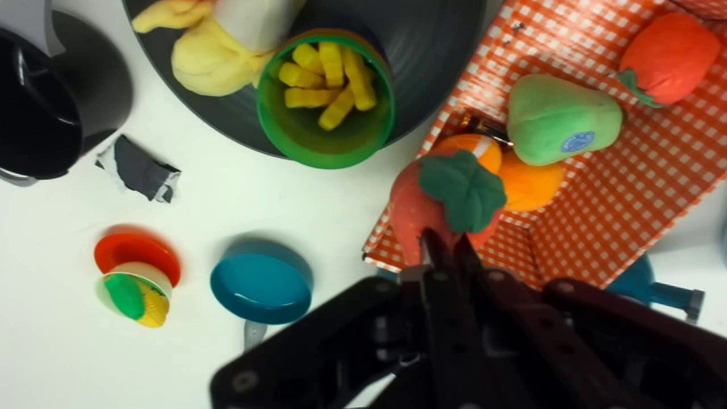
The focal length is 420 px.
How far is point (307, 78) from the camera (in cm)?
26.6
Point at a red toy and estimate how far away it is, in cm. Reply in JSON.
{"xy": [670, 59], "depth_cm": 26.4}
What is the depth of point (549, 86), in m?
0.294
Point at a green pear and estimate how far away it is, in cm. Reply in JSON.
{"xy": [563, 119], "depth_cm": 28.1}
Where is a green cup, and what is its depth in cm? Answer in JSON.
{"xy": [326, 152], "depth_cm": 26.6}
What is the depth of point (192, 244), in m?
0.466
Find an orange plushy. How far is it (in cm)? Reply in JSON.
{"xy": [533, 184], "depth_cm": 33.1}
